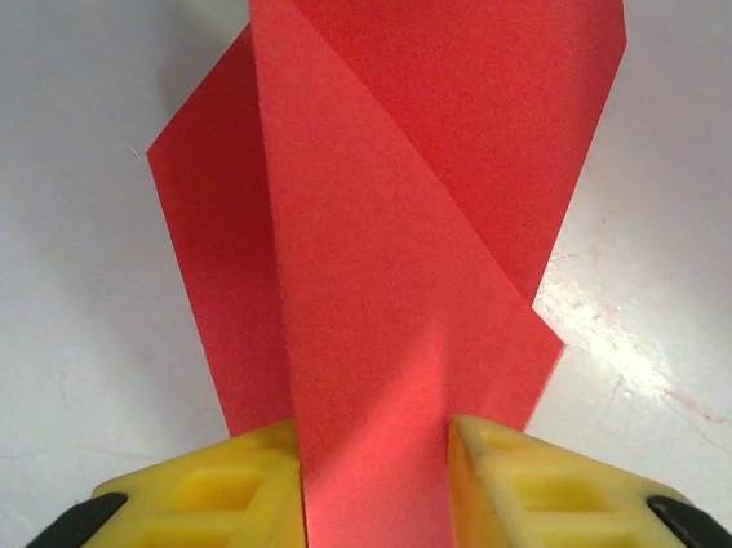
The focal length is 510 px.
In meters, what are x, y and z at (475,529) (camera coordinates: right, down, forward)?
(0.016, 0.037, 0.073)

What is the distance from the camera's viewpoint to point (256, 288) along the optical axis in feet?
0.37

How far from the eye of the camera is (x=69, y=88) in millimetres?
125

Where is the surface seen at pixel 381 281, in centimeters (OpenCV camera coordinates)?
(0.3, 0.1, 9.3)

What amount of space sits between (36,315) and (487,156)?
11.3 cm

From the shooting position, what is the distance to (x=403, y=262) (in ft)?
0.32

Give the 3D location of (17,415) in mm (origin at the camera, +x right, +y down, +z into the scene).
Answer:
(-71, 29, 104)

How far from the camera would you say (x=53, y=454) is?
10.3cm

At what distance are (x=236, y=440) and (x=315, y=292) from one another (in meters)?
0.03

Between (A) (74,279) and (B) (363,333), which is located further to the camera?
(A) (74,279)

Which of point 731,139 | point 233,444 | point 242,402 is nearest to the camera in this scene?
point 233,444

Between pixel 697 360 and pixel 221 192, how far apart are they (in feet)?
0.41

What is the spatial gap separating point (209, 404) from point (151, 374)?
0.046ft

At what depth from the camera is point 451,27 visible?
0.14 m

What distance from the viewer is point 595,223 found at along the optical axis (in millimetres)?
134

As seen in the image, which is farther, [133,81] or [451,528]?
[133,81]

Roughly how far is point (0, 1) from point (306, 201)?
0.354 feet

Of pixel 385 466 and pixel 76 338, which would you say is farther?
pixel 76 338

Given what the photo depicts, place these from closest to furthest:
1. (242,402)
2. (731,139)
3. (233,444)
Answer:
1. (233,444)
2. (242,402)
3. (731,139)

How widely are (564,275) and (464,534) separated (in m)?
0.07

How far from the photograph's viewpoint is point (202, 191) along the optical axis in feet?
0.39

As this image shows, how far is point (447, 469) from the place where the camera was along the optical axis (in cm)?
10.0

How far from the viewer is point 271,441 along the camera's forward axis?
0.266ft
